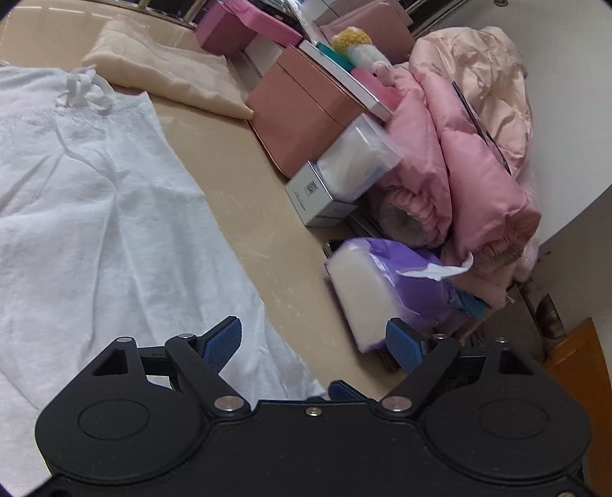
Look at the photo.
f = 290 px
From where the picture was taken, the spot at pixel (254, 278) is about 224 millimetres away.
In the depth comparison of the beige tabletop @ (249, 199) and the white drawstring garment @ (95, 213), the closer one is the white drawstring garment.
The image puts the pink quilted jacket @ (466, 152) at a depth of 272 millimetres.
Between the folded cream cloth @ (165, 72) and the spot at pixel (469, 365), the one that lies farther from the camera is the folded cream cloth @ (165, 72).
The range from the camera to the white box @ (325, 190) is 297 millimetres.
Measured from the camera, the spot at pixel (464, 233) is 281 millimetres away.
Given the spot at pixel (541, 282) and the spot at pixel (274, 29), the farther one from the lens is the spot at pixel (541, 282).
